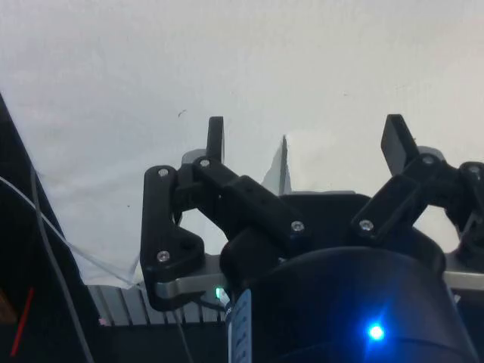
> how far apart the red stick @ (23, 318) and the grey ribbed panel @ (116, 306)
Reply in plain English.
Straight-line distance, the red stick @ (23, 318) to the grey ribbed panel @ (116, 306): 0.874 metres.
